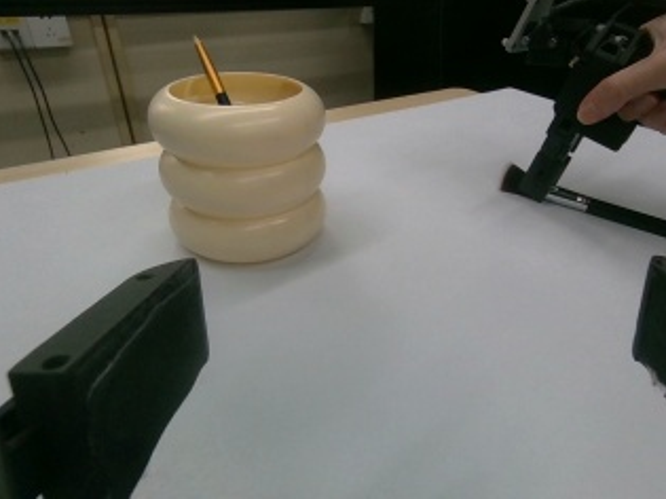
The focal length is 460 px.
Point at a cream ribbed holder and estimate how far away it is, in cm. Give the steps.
Location: (242, 157)
Opposite edges: (159, 167), (324, 167)
Size in pixels = 324 − 159 = 165 px
Real size ≈ 9.7 cm
Distance from the camera = focal length × real size / size in pixels = 460 × 9.7 / 165 = 27.0 cm
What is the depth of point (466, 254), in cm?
31.4
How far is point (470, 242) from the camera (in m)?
0.33
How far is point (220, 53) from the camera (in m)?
1.51
